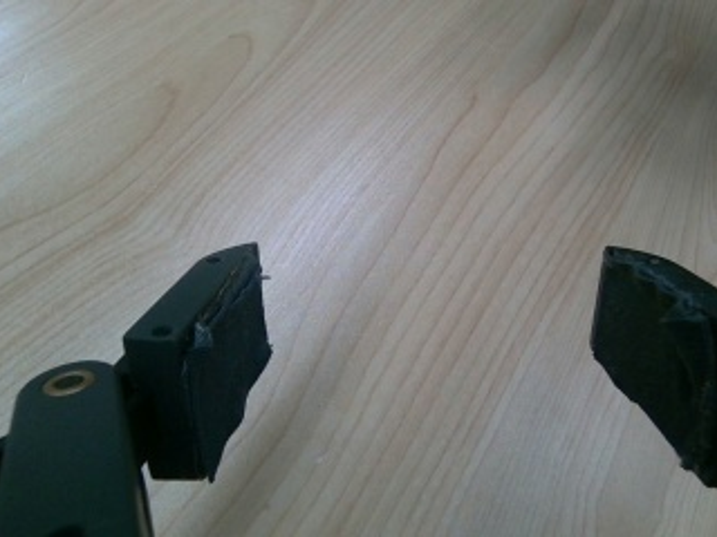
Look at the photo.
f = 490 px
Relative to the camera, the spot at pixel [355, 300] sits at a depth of 6.7 inches.
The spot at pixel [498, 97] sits 8.8 inches from the camera.
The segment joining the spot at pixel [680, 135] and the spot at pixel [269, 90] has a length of 8.0 inches.
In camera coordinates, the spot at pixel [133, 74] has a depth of 7.5 inches.
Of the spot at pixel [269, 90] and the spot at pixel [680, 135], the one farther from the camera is the spot at pixel [680, 135].
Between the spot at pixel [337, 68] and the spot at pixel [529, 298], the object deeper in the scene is the spot at pixel [337, 68].
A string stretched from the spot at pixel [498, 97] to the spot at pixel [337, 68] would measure 3.0 inches.
